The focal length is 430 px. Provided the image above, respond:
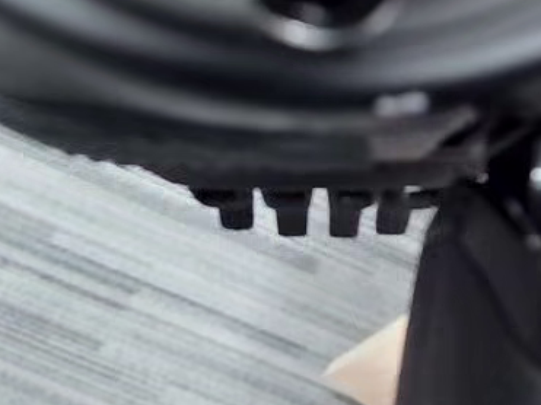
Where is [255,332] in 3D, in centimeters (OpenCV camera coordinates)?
(-1.9, 18.1, 58.3)

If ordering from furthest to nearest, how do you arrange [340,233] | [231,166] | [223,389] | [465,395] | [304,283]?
[304,283] > [223,389] > [340,233] > [231,166] > [465,395]

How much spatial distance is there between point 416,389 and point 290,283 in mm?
572

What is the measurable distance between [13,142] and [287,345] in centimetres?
48.4

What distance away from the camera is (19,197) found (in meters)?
0.63

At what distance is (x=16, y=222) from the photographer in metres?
0.62

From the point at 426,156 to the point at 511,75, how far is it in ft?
0.05

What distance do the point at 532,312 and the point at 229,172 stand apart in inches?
1.92

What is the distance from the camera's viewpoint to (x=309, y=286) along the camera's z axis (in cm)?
62.4

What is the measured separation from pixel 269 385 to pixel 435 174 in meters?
0.55

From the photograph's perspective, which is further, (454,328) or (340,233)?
(340,233)

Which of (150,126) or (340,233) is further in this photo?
(340,233)

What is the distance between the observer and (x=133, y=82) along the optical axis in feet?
0.17

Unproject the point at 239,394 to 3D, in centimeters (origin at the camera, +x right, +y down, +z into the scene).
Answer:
(-3.9, 24.8, 54.5)

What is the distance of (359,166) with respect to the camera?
65 millimetres

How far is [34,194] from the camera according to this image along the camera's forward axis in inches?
25.13

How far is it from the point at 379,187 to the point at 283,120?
28 mm

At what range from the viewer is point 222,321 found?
586 millimetres

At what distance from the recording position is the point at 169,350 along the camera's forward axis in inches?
22.12

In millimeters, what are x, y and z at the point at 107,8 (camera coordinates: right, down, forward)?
(-16, -20, 49)

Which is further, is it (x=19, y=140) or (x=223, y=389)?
(x=19, y=140)

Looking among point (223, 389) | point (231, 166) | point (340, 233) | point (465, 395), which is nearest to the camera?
point (465, 395)

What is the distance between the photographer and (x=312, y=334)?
0.59 metres
